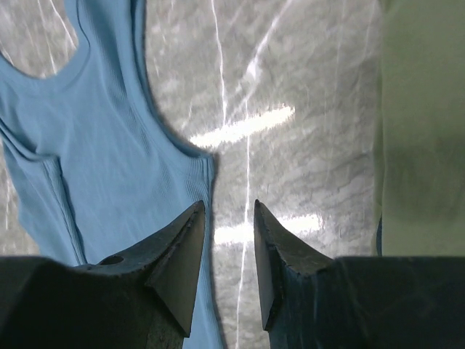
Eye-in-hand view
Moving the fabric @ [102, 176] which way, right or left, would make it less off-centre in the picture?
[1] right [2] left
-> [1] right
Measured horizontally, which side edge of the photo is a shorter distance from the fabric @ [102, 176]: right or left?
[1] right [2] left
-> [2] left
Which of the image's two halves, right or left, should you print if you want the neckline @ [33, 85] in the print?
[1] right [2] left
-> [2] left
